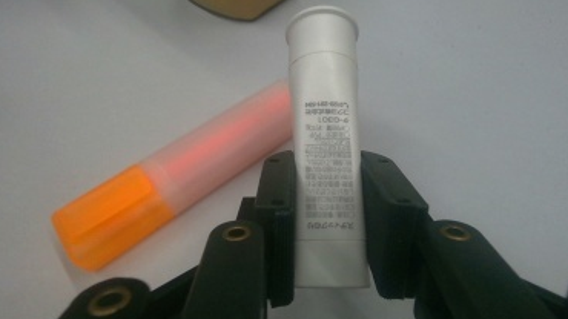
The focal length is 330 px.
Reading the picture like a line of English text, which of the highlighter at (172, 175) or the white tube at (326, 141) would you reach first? the highlighter
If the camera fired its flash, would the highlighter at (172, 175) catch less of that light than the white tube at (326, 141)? yes
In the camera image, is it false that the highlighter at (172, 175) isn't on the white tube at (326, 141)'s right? no
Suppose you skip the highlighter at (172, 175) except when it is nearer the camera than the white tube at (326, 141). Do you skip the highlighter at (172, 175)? yes
